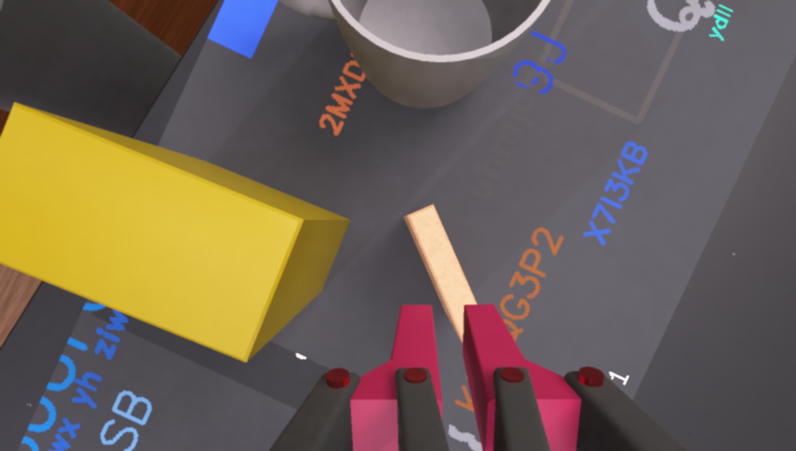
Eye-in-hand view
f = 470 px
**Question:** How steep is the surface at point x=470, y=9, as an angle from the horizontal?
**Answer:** 0 deg

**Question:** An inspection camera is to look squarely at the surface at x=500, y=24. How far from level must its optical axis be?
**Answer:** 6 deg

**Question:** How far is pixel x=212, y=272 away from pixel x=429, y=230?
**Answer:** 7 centimeters

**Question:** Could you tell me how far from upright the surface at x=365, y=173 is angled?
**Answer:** 90 deg

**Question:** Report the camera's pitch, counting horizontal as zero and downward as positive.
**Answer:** 89 deg

